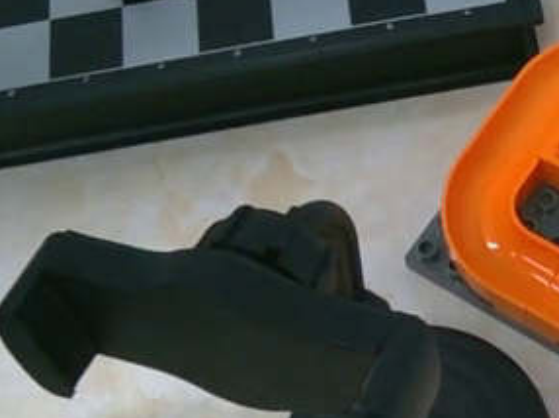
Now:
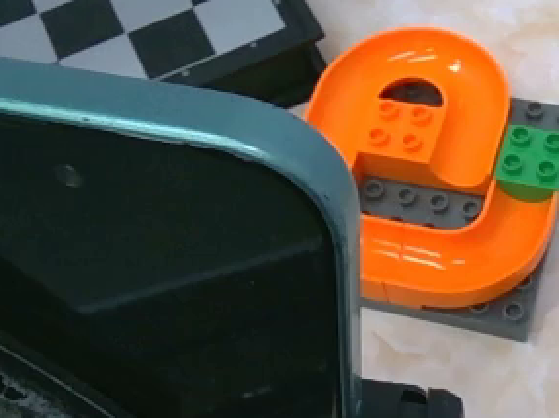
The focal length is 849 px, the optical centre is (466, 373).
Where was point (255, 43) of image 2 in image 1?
[469, 11]
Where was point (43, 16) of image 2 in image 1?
out of view
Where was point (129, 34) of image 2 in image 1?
out of view
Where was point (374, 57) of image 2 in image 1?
out of view
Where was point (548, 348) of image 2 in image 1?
out of view
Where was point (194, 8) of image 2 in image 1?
out of view
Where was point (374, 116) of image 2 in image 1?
out of view
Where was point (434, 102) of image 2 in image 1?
out of view
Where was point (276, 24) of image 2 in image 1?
out of view
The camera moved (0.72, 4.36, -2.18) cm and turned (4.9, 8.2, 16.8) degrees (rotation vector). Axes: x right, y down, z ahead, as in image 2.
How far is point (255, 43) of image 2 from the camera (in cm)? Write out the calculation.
Same point in image 1: (469, 11)
Lens distortion: small
Corrected for the turn = (469, 11) rotated by (-4.9, -8.2, -16.8) degrees = (257, 119)
Shift in y = 119 - 43 = 76 px
Pixels from centre = 119 - 373 = -254 px
Depth = (focal length * move down - pixels from centre * move ahead) / shift = (849 * 4.36 - (-254) * (-2.18)) / 76 = (3701.64 - 553.72) / 76 = 3147.92 / 76 = 41.4 cm
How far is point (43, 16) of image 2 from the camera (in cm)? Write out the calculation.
Same point in image 1: out of view, so can't triangulate
Estimated depth ≈ 42.3 cm
